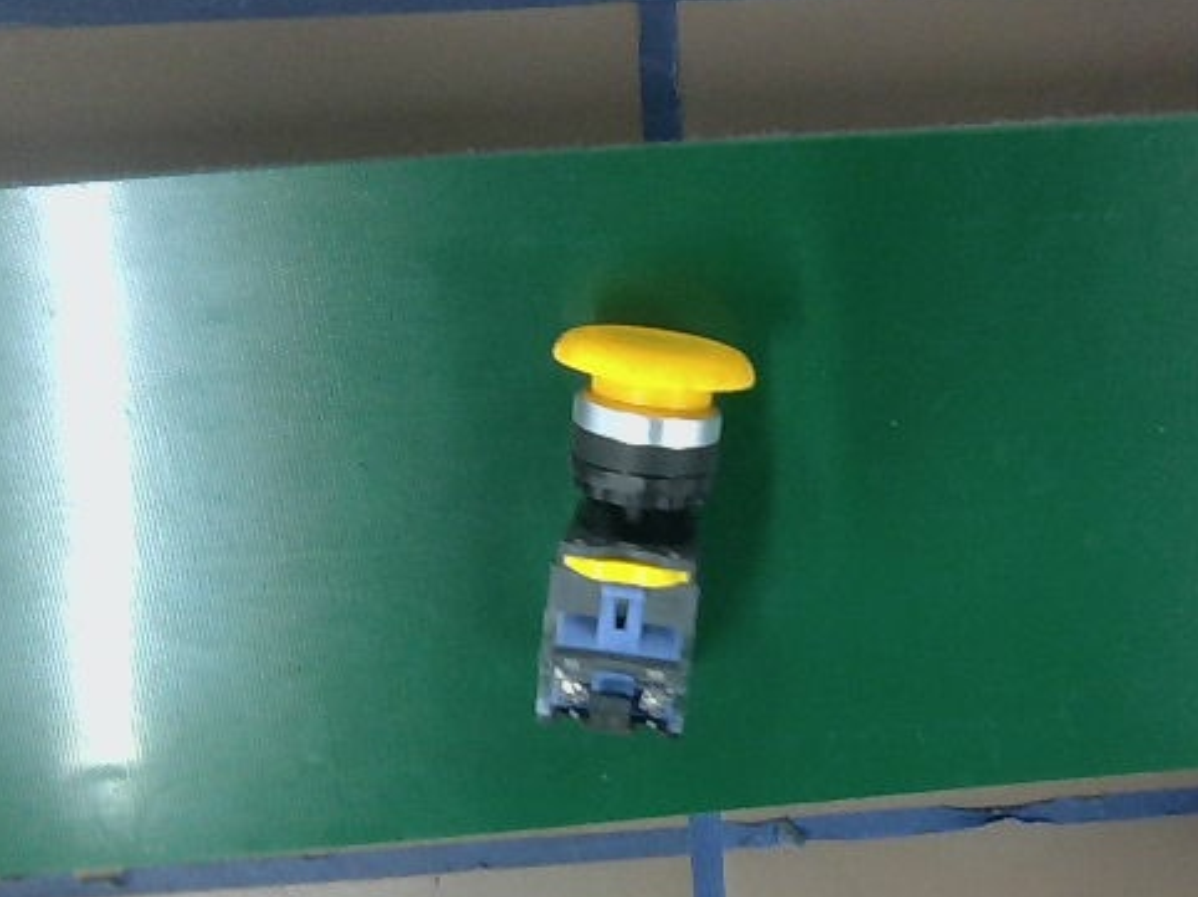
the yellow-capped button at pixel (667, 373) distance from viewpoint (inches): 9
